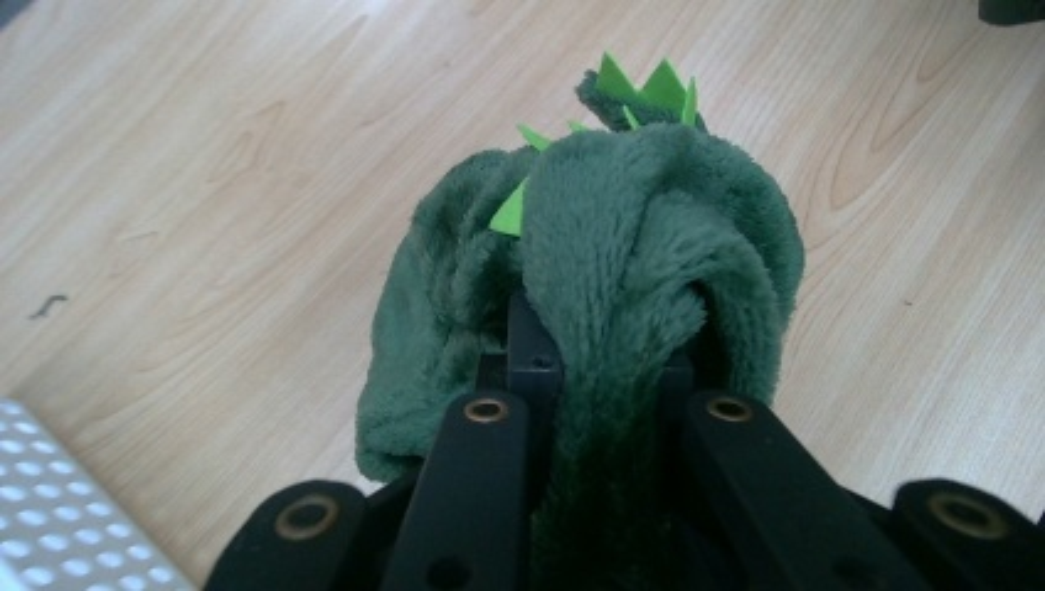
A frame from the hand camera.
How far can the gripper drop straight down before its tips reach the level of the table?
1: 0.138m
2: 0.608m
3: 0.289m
1
